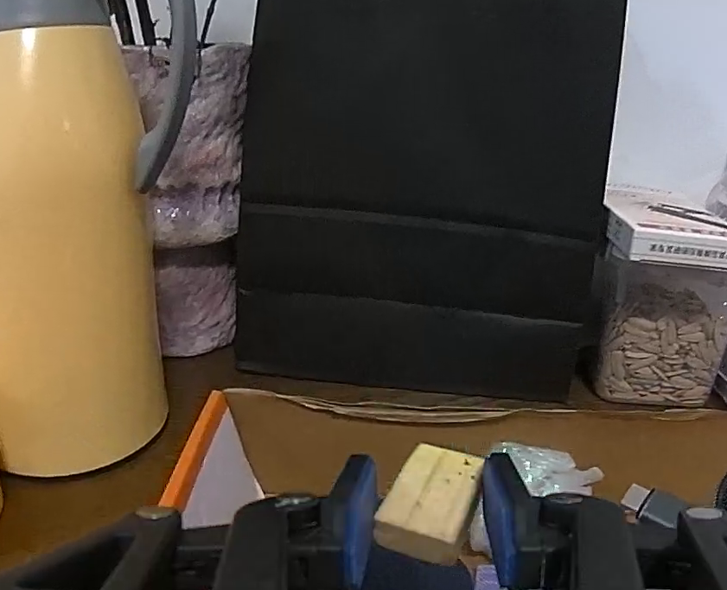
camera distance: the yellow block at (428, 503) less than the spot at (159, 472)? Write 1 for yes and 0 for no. 1
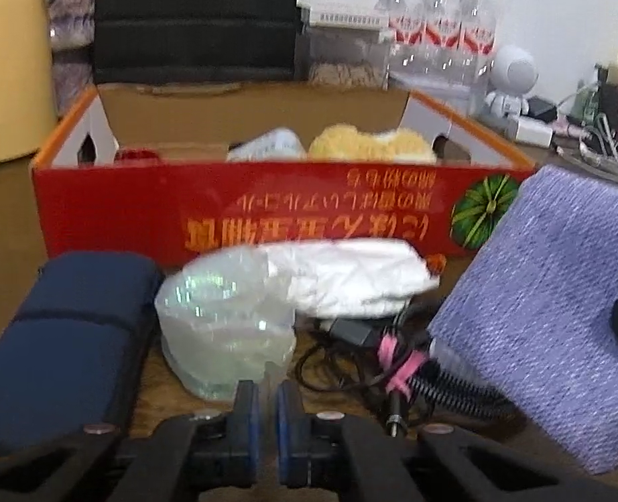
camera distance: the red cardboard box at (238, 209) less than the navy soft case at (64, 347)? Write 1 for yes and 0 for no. 0
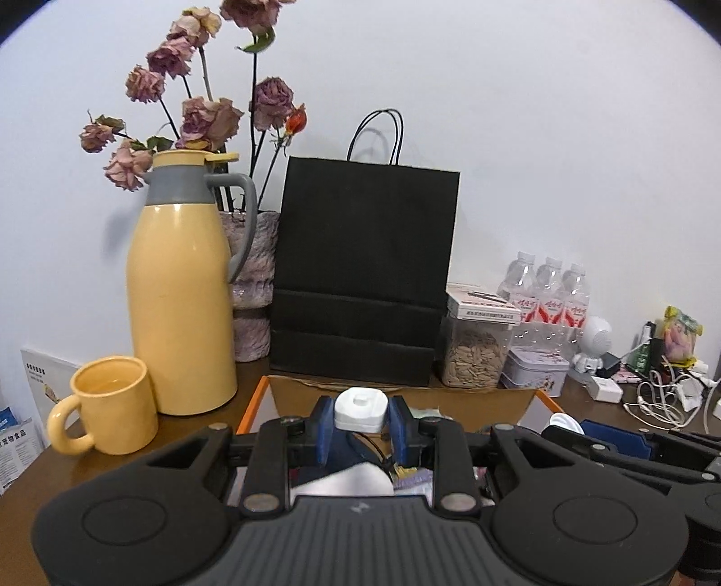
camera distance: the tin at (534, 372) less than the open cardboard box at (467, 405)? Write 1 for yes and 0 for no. 0
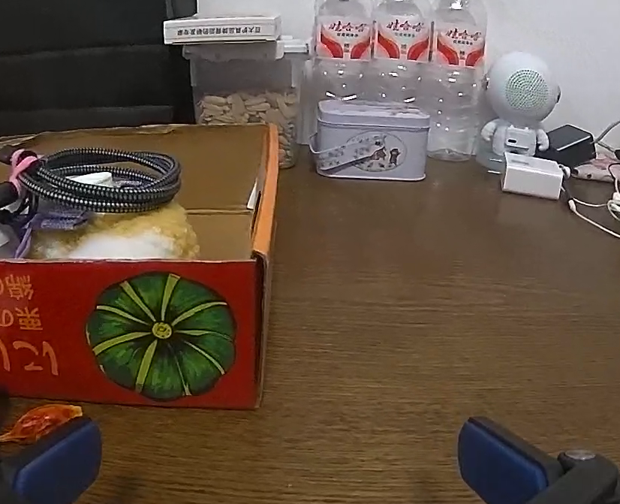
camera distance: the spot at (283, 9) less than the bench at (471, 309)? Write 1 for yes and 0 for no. 0
